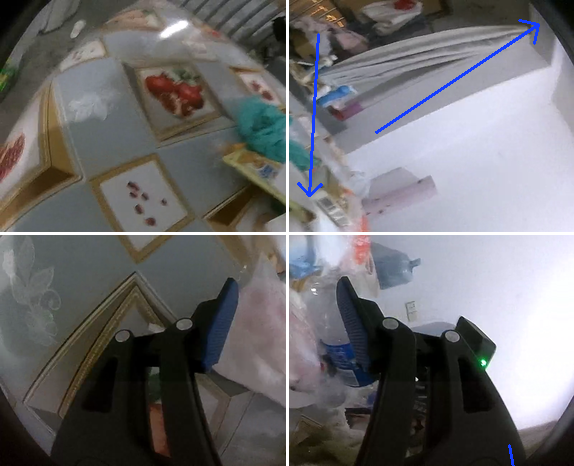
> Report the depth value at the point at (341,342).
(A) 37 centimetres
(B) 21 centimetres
B
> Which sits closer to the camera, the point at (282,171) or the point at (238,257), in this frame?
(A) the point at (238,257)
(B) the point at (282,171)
A
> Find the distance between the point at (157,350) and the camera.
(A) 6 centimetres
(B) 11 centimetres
A
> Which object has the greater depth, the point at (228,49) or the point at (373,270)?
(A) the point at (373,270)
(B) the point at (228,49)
A
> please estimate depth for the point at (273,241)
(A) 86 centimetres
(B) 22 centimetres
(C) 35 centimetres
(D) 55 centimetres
B
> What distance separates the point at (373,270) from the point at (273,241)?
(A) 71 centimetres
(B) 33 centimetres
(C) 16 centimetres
B
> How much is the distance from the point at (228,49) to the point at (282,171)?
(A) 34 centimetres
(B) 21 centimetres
A
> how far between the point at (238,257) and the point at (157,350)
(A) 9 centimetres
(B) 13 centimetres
B
